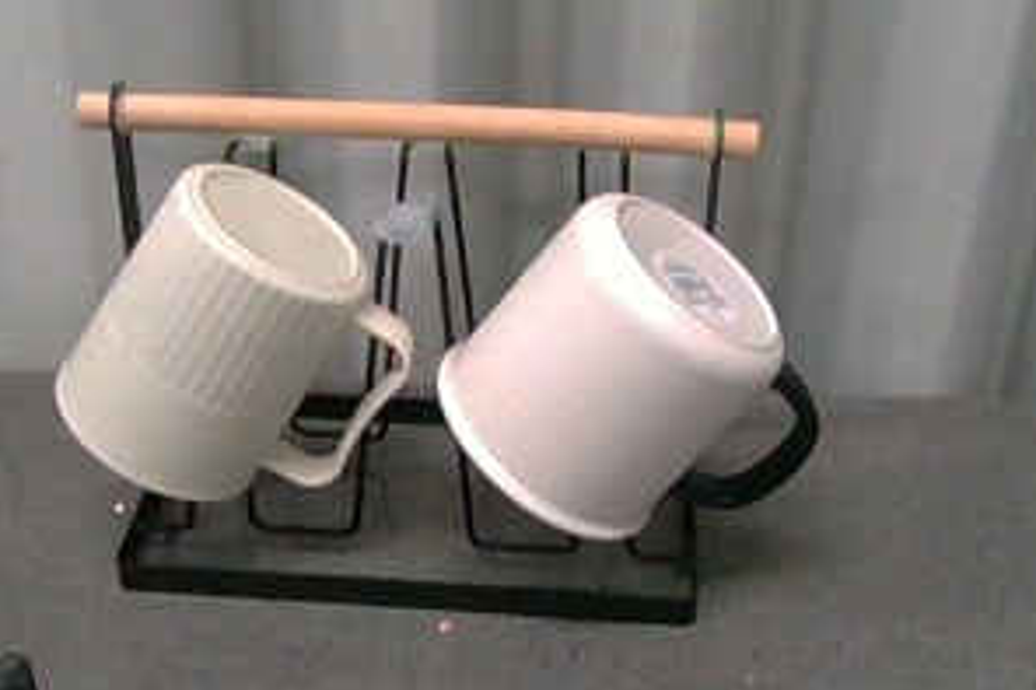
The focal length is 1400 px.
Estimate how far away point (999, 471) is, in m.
0.635
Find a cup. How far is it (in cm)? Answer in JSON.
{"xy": [243, 288], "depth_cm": 45.6}
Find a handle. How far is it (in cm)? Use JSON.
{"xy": [306, 467], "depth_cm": 52.4}
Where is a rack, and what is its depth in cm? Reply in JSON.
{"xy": [414, 534], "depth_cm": 57.8}
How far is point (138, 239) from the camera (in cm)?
52.9
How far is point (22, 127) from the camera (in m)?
0.641
